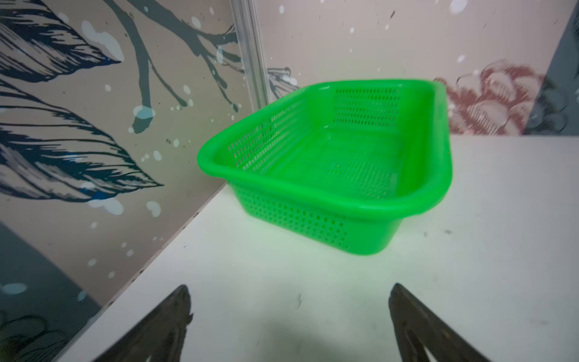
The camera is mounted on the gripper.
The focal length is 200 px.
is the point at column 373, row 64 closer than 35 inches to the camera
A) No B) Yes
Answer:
B
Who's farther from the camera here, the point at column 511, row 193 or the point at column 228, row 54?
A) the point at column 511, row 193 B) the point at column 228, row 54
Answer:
B
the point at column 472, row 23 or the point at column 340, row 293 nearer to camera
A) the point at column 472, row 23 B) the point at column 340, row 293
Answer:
B
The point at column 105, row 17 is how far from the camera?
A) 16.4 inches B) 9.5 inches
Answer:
B
